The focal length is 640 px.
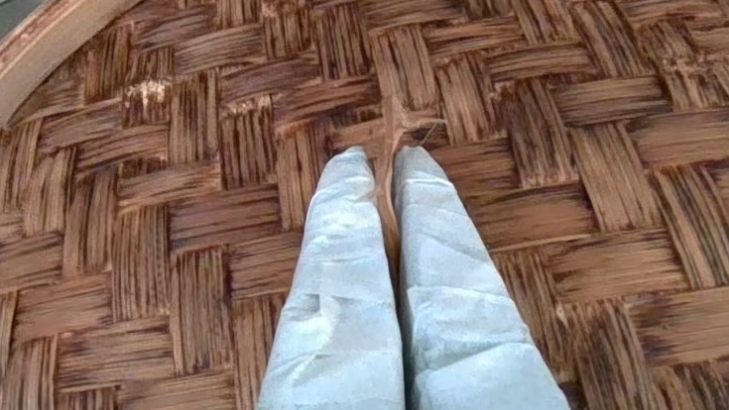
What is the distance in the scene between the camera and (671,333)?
12.1cm

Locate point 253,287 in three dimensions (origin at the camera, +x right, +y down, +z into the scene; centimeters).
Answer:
(-2.3, 1.7, 13.1)

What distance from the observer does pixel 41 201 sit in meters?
0.147

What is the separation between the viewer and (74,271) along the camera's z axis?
138mm

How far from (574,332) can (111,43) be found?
5.31 inches

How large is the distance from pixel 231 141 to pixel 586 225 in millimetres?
79

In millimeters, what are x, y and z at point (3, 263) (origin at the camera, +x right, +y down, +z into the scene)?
(-83, 14, 142)

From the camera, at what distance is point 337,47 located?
156mm

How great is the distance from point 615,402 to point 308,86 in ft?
0.303

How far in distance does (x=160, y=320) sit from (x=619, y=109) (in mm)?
108

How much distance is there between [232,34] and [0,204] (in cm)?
7.1

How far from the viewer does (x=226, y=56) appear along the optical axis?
159 mm

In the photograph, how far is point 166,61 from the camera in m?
0.161

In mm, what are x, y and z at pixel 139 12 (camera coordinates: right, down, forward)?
(-62, -53, 172)

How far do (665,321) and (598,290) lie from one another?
0.041 feet

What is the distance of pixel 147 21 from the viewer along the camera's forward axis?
0.169m

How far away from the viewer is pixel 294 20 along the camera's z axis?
6.37 inches

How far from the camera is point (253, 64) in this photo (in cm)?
15.6
